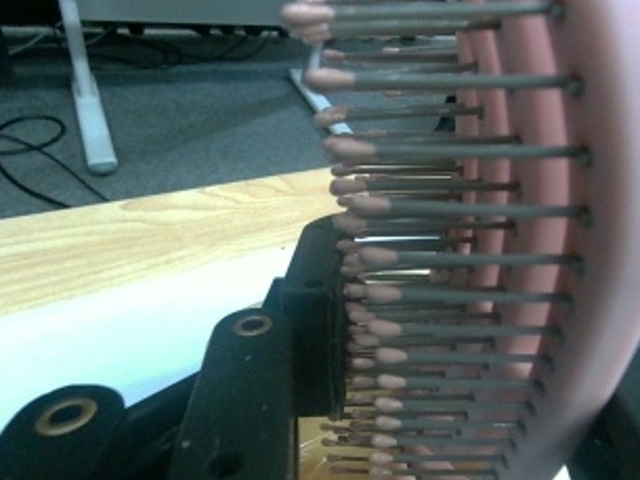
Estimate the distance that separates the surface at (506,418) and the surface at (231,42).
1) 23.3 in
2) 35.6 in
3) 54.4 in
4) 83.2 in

4)

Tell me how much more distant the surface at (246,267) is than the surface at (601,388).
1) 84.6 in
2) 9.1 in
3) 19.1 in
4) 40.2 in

2)

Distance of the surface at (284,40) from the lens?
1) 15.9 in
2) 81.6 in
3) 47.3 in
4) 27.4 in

2)

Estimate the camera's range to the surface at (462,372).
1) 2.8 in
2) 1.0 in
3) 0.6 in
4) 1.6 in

1)

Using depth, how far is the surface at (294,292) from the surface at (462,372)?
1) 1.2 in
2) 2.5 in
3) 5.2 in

1)

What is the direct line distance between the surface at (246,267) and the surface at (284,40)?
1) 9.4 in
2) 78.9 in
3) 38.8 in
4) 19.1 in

2)

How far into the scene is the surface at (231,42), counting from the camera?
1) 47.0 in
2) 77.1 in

2)

